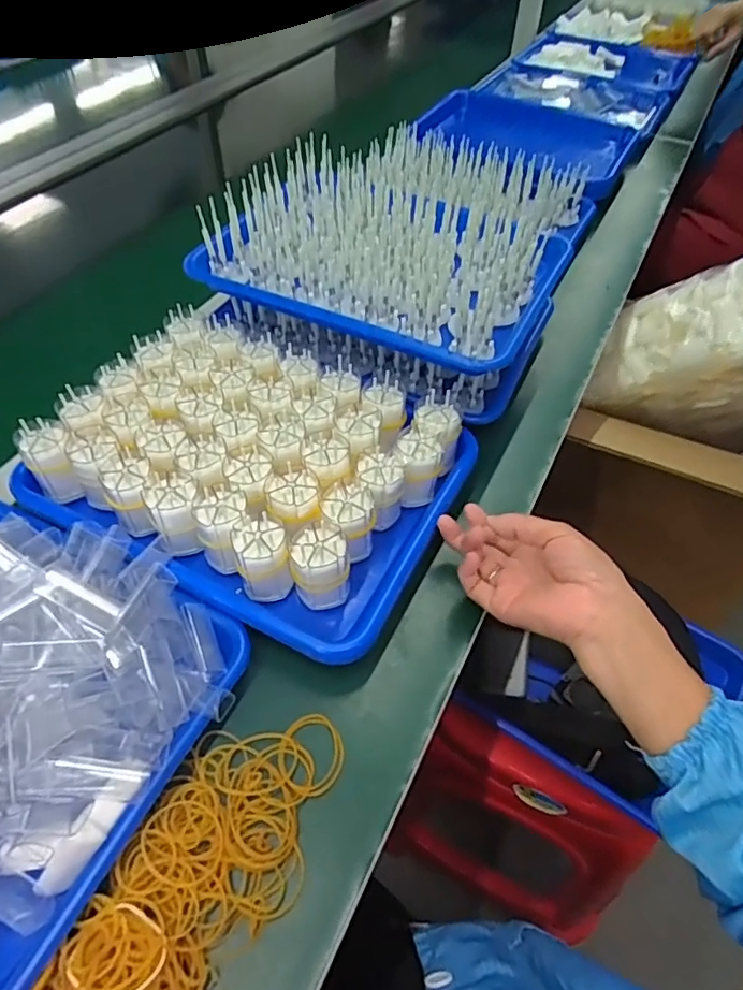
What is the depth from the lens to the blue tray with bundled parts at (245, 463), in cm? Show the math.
Opposite edges: (17, 430), (379, 634)
Real size across the view ≈ 34.5 cm
Size in the image = √((379 − 17)² + (634 − 430)²) = 416 px
Focal length ≈ 600 px
Distance from the camera = focal length × real size / size in the image = 600 × 34.5 / 416 = 49.8 cm
